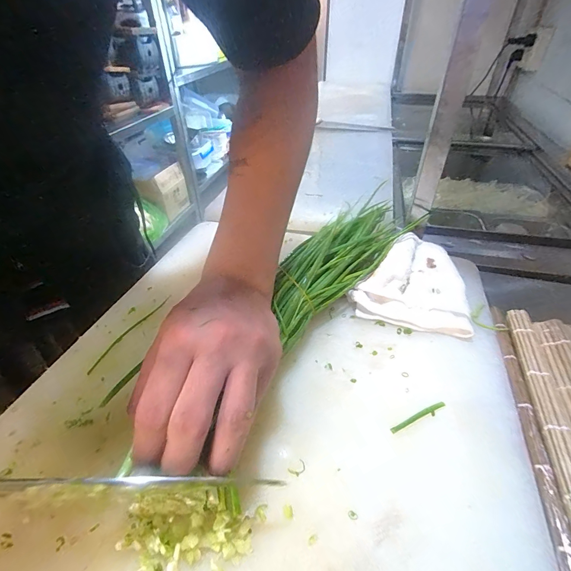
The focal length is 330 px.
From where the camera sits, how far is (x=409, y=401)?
0.269 meters

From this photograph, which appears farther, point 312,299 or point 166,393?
point 312,299

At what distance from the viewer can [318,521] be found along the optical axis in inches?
8.05

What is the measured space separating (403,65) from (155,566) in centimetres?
158.7

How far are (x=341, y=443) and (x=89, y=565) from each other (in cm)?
16.9

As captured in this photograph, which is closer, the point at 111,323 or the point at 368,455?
the point at 368,455

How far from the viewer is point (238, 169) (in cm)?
29.3

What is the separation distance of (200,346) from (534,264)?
0.479 meters

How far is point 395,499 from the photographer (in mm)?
216

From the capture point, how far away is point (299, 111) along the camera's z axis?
307 mm

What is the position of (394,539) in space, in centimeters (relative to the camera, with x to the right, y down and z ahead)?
(6.6, 15.5, 20.0)

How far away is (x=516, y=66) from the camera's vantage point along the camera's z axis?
1.188m

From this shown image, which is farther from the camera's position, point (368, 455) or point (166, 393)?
point (368, 455)

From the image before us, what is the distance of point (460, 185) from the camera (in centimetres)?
78.8

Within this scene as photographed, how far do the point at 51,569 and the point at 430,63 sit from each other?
1544 mm

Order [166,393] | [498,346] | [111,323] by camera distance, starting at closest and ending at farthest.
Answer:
[166,393] → [498,346] → [111,323]

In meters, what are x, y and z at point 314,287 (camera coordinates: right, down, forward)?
(0.029, 0.002, 0.324)

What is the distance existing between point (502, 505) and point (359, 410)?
10.5 cm

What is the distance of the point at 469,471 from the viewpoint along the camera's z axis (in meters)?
0.230

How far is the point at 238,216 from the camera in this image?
0.292 meters

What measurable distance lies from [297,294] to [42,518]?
9.39 inches

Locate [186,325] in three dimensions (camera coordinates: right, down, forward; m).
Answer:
(-0.061, 0.025, 0.203)

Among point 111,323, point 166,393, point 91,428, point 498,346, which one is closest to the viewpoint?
point 166,393
